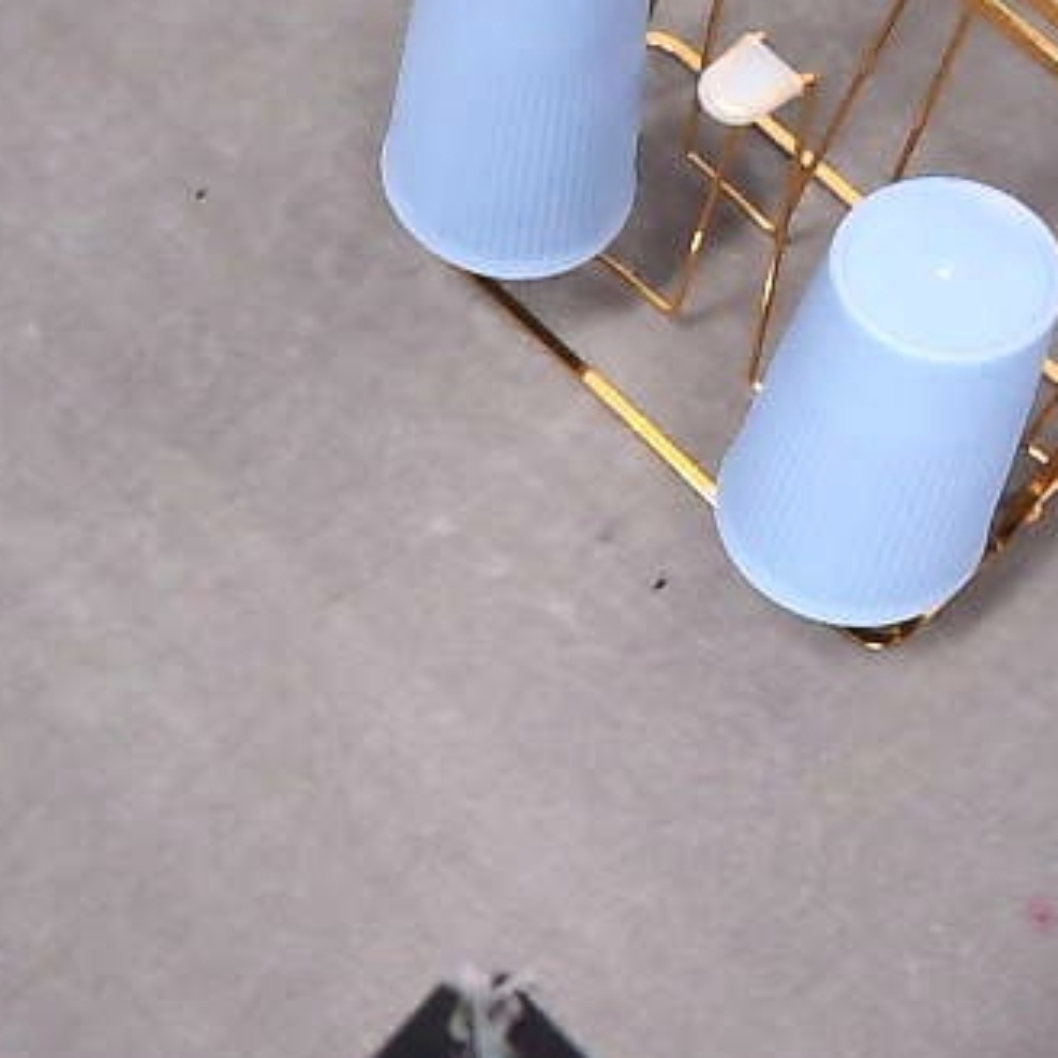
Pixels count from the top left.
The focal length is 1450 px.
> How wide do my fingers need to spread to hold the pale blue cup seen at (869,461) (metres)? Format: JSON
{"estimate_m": 0.07}
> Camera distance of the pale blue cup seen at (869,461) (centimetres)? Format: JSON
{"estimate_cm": 37}
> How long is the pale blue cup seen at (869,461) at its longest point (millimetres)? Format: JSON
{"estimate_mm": 125}
